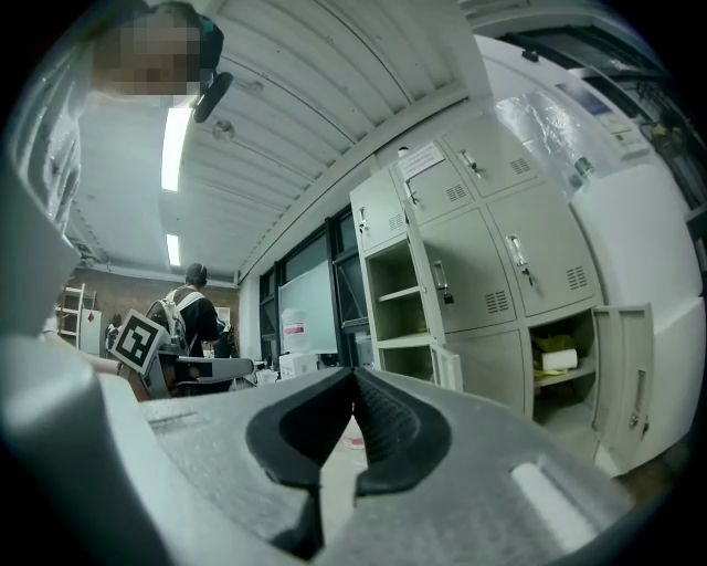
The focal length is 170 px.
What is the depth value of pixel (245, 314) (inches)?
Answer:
About 146.0 inches.
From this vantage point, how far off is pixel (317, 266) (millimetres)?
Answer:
2486 millimetres or so.
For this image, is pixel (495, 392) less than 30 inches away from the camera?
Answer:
Yes.
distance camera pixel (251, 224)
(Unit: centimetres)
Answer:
Roughly 257.5 centimetres from the viewpoint.
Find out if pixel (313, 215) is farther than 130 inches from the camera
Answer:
No.
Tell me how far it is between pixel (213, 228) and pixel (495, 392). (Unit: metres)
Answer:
They're about 3.828 metres apart.
